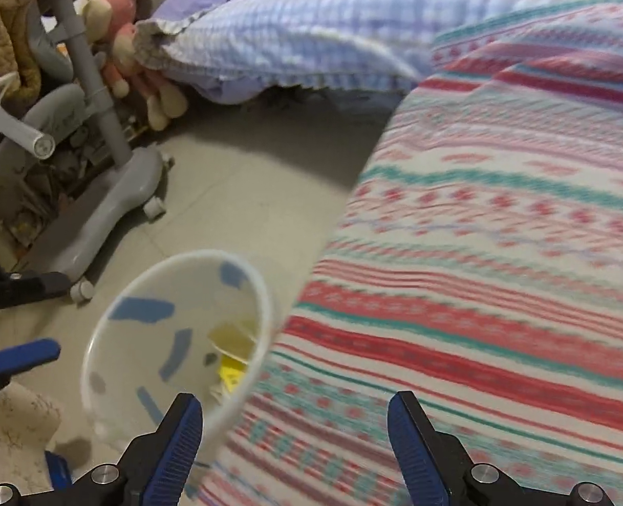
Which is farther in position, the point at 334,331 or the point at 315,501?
the point at 334,331

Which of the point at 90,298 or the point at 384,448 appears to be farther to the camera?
the point at 90,298

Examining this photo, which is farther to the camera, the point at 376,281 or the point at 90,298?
the point at 90,298

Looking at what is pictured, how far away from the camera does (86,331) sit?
32.54 inches

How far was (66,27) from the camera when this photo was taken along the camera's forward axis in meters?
0.71

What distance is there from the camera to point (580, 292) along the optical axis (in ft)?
0.56

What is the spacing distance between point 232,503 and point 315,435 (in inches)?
2.43

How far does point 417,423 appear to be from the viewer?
0.09 meters

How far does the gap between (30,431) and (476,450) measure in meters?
0.70

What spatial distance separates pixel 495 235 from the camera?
21.9cm

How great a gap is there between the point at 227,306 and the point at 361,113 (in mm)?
830

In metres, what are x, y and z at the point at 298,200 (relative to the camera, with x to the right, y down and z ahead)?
(-0.032, -0.130, 0.893)

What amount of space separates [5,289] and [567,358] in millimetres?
293

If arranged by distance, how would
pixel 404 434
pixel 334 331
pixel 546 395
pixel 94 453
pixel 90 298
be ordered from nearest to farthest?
pixel 404 434 < pixel 546 395 < pixel 334 331 < pixel 94 453 < pixel 90 298

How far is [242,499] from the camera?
15.9cm

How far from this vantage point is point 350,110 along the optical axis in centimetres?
101.7

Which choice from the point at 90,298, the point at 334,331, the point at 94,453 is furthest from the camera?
the point at 90,298

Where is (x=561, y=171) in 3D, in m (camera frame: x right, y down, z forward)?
(0.201, -0.072, 0.236)

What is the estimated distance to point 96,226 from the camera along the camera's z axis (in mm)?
945

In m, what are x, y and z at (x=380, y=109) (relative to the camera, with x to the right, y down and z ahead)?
(0.194, -0.405, 0.949)

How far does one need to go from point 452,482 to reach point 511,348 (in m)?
0.13

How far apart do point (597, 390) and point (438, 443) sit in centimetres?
12.8

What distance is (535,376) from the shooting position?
15.1 cm
